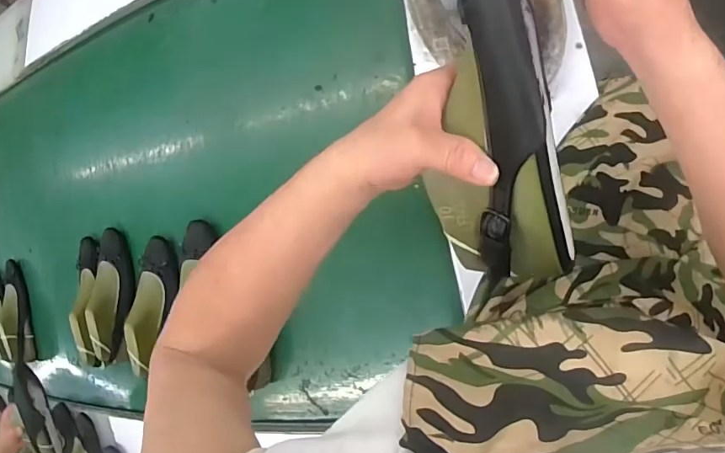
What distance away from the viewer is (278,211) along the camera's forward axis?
0.389 m

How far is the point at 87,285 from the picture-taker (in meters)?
0.970

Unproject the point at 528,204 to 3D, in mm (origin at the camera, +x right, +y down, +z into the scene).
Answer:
(113, -14, 342)

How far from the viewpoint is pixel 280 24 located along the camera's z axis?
2.867 feet

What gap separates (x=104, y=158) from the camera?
3.619ft

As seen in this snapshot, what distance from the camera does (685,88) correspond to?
24.5cm

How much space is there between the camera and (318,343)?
0.884 metres

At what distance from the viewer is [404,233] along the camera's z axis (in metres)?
0.817

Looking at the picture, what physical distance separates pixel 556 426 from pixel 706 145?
0.189m

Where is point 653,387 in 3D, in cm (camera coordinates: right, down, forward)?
(17.5, 11.2, 28.5)

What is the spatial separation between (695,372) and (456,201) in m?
0.210

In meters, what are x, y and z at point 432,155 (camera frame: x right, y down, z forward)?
(0.047, -0.048, 0.345)

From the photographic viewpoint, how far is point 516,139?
1.019 feet

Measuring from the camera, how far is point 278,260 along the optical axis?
38.9 cm
